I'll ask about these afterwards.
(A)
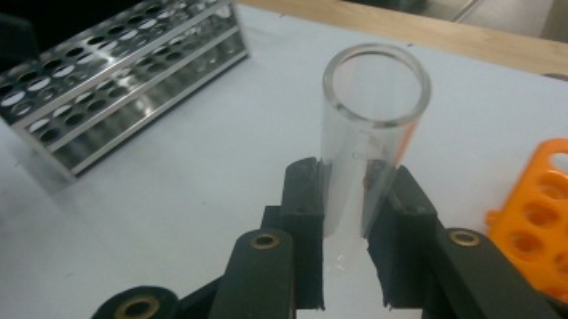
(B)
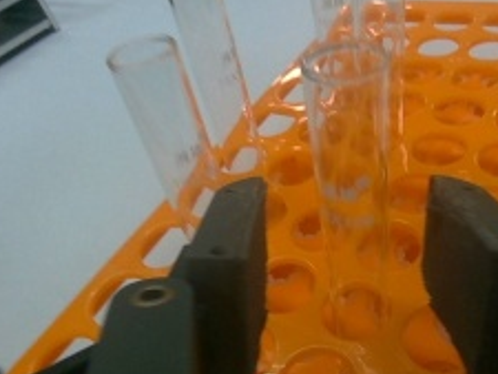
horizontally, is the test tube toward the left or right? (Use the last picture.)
Left.
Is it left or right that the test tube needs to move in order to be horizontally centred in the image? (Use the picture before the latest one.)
Left.
